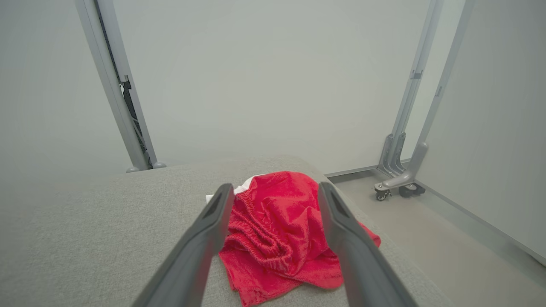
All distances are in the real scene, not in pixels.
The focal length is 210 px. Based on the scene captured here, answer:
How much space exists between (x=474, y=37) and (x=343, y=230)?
2.834ft

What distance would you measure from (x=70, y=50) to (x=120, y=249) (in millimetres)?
539

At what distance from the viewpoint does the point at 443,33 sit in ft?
2.31

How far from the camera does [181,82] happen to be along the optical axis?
1.909 feet

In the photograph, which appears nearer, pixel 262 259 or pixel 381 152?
pixel 262 259

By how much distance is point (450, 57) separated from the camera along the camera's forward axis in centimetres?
65.3

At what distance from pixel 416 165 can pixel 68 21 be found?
114.7 centimetres

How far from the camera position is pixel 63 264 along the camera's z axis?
0.20 m

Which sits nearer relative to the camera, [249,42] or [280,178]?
[280,178]

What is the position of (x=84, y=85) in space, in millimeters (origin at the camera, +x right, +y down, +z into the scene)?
(-468, -216, 512)

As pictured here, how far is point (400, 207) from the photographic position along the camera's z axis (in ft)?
2.73

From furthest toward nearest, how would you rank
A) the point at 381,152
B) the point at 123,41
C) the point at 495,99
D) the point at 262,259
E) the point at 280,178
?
the point at 381,152 > the point at 495,99 > the point at 123,41 > the point at 280,178 > the point at 262,259

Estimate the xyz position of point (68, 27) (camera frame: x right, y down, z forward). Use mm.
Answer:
(-458, -325, 449)

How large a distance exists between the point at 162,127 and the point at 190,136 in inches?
3.18

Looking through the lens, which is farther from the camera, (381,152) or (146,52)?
(381,152)

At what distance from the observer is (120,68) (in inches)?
20.75

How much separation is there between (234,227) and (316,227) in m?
0.08

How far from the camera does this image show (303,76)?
0.68 metres

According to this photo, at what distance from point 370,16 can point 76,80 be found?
0.85 m

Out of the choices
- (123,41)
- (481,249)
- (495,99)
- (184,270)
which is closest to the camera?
(184,270)

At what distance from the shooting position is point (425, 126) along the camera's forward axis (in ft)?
2.54

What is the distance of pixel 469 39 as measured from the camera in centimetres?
59.3

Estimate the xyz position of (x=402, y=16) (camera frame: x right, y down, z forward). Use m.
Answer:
(0.435, -0.515, 0.678)
